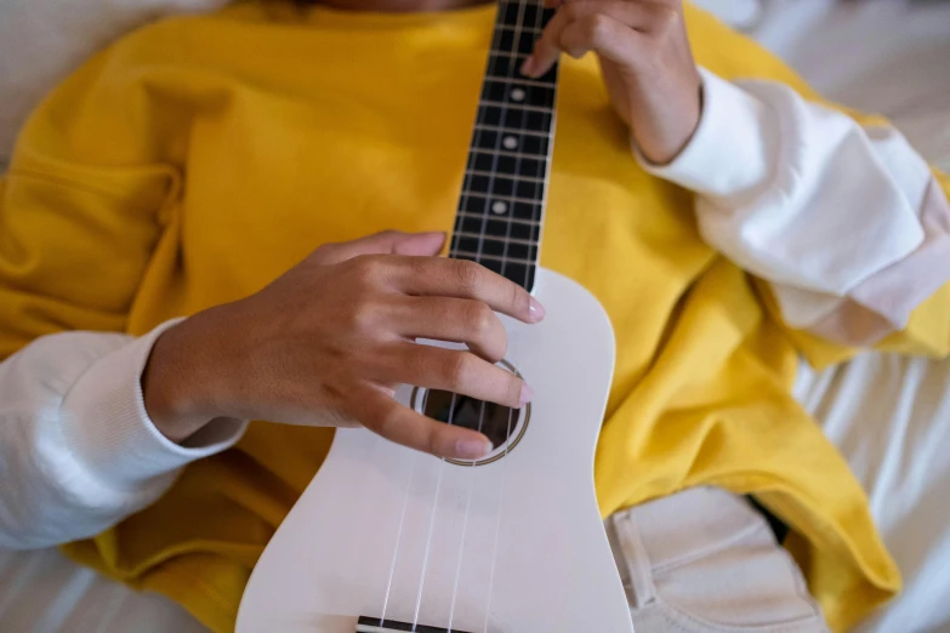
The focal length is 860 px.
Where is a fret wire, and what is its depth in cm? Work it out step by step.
Pixel: (494, 257)
Edges: (455, 252), (536, 263)
Size in pixels = sqrt((536 - 455)**2 + (263 - 252)**2) = 82 px
Physical size ~ 4.6 cm
Distance = focal length * physical size / size in pixels = 860 * 4.6 / 82 = 48.2 cm
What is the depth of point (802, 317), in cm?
54.3
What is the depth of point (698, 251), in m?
0.555
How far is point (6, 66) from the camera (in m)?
0.619
